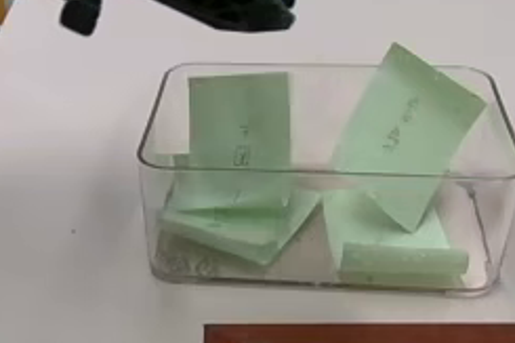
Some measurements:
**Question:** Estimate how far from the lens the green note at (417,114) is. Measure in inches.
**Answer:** 14.2 inches

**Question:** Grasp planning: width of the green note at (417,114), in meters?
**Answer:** 0.046 meters

